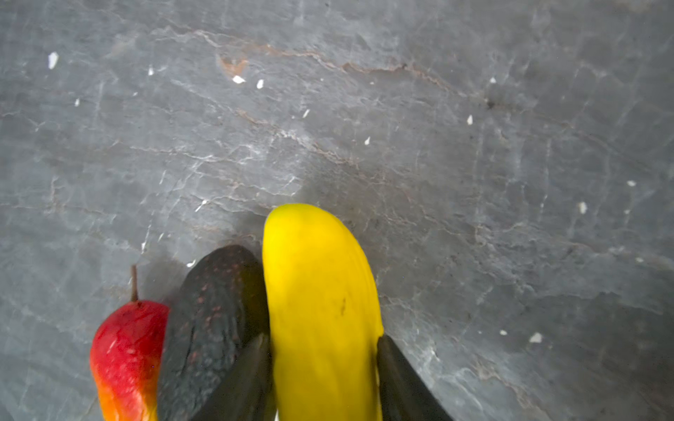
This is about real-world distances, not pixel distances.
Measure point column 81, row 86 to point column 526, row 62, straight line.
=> 269 millimetres
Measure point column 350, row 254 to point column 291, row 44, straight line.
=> 121 millimetres
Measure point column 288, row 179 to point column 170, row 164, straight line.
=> 74 millimetres
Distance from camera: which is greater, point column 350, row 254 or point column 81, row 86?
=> point column 81, row 86
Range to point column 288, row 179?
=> 138 millimetres
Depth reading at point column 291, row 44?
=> 141 millimetres
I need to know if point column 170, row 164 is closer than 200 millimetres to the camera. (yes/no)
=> yes
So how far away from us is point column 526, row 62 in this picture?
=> 131 millimetres
